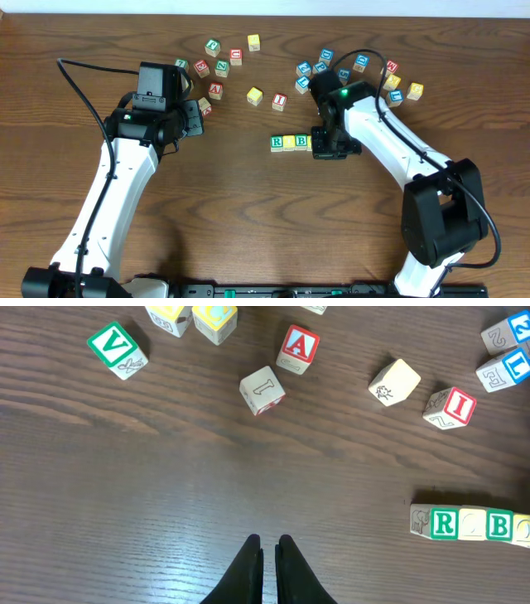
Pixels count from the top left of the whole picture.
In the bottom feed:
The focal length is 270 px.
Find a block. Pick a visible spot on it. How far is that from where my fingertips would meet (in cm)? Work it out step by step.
Where the fingertips would meet: at (264, 550), depth ≈ 9.5 cm
Block: at (299, 347), depth ≈ 24.2 cm
Forward = object depth − fingertip depth = 24.2 − 9.5 = 14.7 cm
Right of the fingertips ≈ 3.0 cm
Down from the fingertips ≈ -13.1 cm
Distance = √(forward² + right² + down²) = √(14.7² + 3.0² + (-13.1)²) = 19.9 cm
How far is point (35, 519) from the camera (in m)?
0.232
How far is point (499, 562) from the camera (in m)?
0.294
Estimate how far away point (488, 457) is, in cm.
29.9
